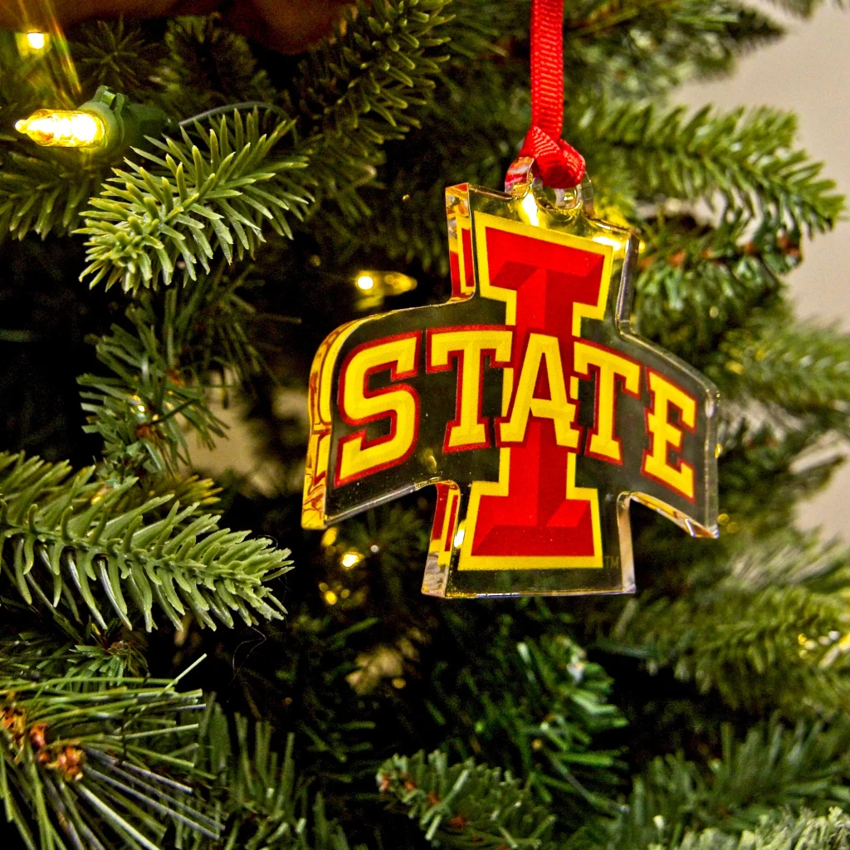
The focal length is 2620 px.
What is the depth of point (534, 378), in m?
0.489
